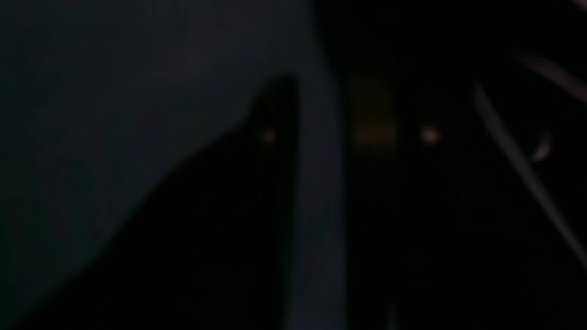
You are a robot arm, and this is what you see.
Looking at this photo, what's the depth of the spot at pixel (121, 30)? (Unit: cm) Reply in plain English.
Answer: The spot at pixel (121, 30) lies at roughly 20.8 cm from the camera.
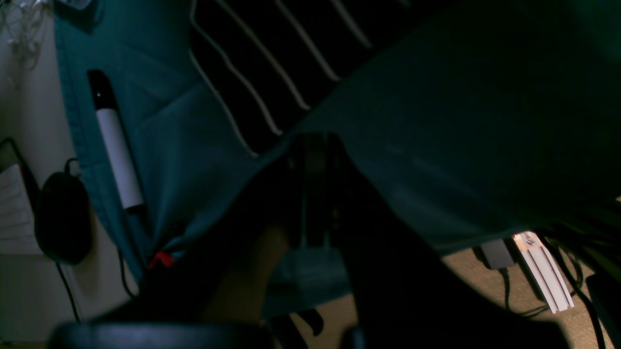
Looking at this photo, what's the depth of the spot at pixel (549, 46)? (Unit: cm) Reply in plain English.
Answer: The spot at pixel (549, 46) lies at roughly 12.2 cm from the camera.
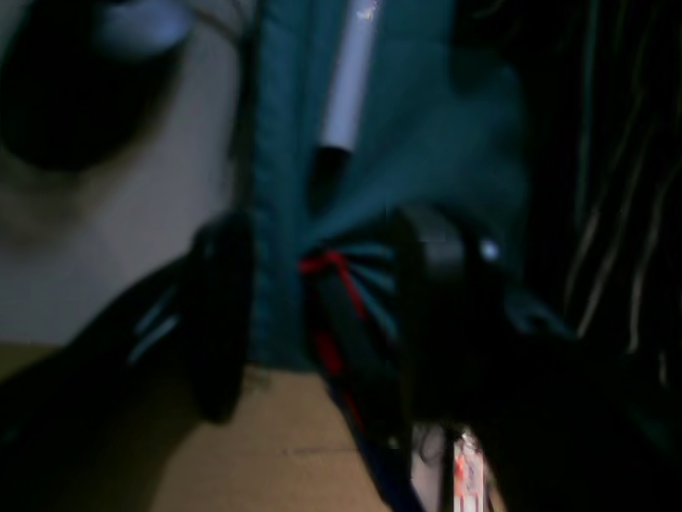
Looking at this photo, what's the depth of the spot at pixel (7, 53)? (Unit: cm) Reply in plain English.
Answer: The spot at pixel (7, 53) lies at roughly 21.6 cm from the camera.
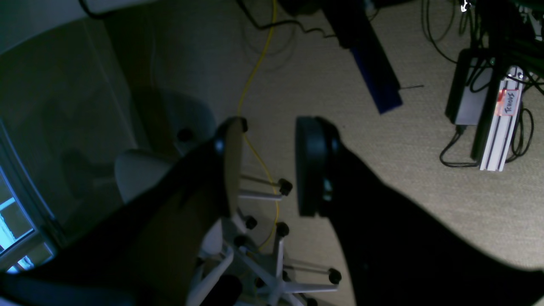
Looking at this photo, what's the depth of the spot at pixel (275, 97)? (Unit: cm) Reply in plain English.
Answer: The spot at pixel (275, 97) lies at roughly 101.3 cm from the camera.
